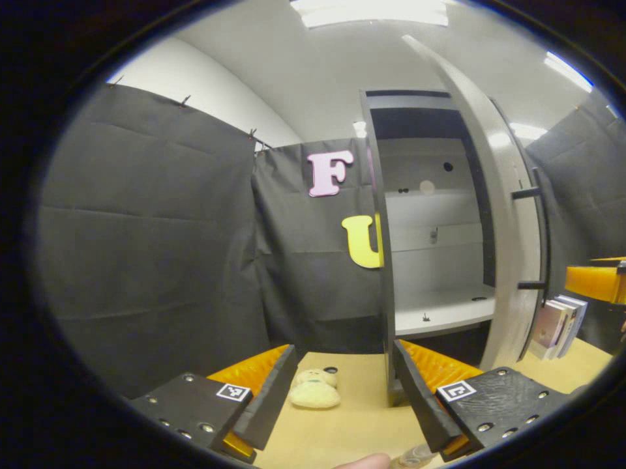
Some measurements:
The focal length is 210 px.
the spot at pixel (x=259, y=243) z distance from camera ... 124.1 centimeters
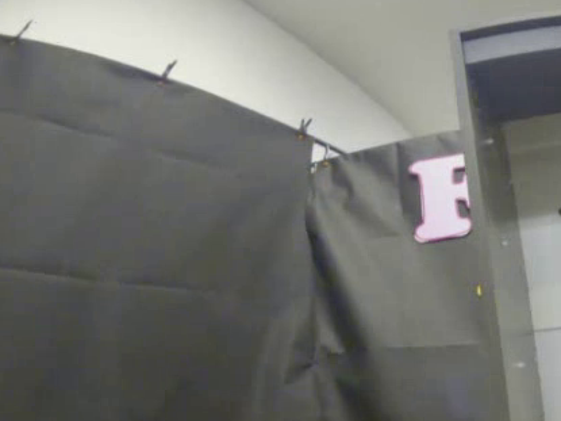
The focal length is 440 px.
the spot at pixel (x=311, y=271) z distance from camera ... 148.9 centimeters
